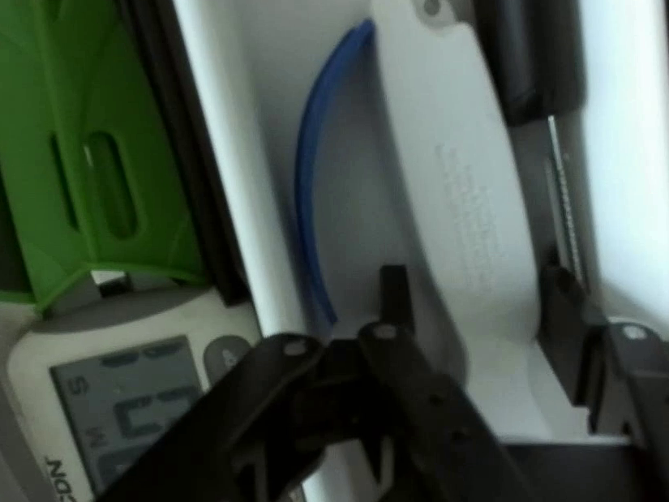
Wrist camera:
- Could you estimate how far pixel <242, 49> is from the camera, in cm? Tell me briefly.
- The distance from the camera to pixel <242, 49> is 14.1 cm.
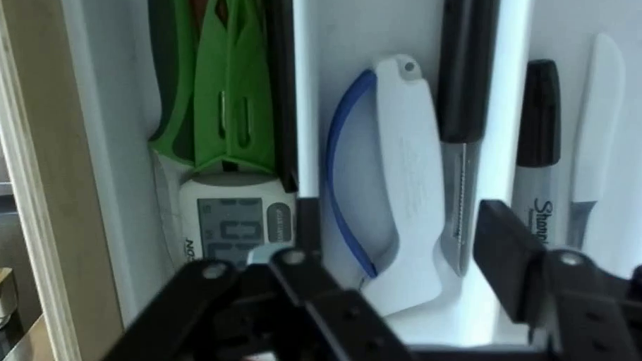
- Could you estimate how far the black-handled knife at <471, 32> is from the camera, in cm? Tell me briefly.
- The distance from the camera to the black-handled knife at <471, 32> is 23.3 cm.
